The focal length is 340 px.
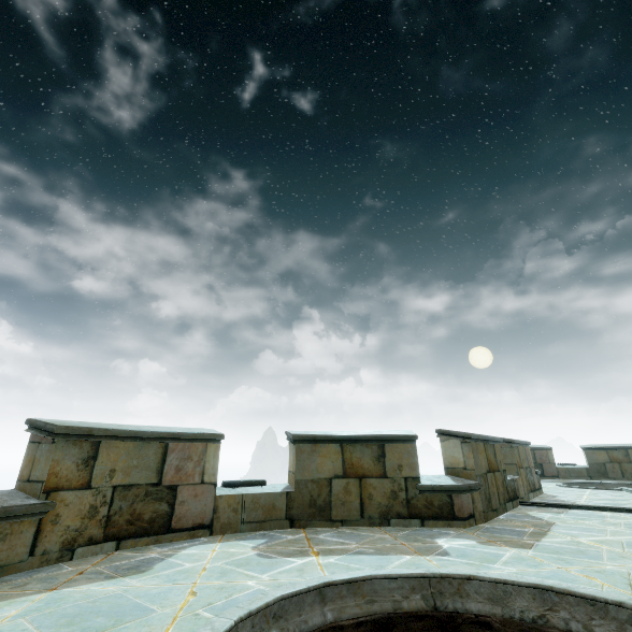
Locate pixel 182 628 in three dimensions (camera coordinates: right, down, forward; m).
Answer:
(-0.92, 2.16, 2.39)

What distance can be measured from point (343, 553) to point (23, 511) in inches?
140

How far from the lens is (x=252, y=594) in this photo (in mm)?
2971

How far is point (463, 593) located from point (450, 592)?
0.11 m

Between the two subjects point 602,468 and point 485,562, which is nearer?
point 485,562

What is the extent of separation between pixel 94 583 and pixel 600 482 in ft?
59.6

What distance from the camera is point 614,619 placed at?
107 inches

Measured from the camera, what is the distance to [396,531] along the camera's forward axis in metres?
5.46

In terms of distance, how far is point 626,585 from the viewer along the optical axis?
3.21m

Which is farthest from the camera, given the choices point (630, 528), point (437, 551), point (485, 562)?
point (630, 528)

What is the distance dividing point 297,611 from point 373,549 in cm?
186

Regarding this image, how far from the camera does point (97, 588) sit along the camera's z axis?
10.2 ft

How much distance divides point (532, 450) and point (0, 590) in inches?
796

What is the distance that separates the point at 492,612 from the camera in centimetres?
306

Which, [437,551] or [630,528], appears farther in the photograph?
[630,528]

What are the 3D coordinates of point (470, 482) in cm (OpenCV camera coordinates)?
(272, 297, 622)

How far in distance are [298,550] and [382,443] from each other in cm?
247

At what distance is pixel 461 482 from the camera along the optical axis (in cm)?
611

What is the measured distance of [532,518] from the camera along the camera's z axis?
6555mm

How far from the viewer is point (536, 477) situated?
10613 mm

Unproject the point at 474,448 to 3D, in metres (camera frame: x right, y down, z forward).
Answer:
(3.02, 2.58, 6.70)

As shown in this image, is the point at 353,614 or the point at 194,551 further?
the point at 194,551

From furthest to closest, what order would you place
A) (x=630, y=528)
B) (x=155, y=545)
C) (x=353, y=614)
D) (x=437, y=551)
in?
1. (x=630, y=528)
2. (x=155, y=545)
3. (x=437, y=551)
4. (x=353, y=614)
